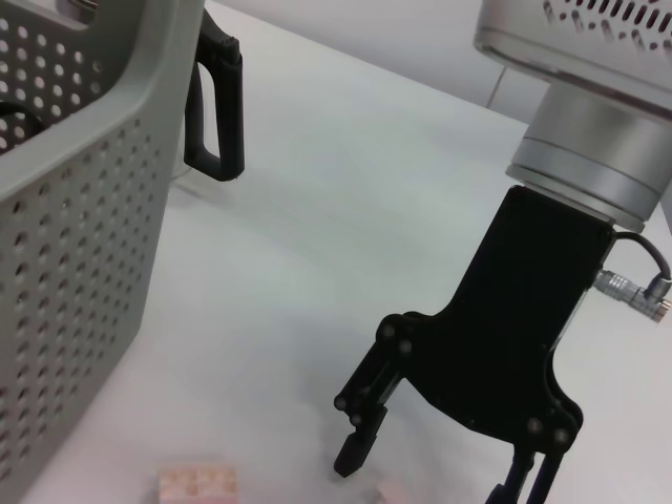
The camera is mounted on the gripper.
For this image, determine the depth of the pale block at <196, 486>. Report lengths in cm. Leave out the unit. 26.1
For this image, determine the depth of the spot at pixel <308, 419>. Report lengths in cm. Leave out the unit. 31.8
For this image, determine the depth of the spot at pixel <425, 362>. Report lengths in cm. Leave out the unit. 25.3
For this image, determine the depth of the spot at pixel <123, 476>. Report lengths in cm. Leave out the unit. 26.8
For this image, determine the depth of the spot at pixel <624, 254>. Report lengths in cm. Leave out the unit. 55.3
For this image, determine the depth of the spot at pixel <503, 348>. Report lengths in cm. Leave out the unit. 23.9
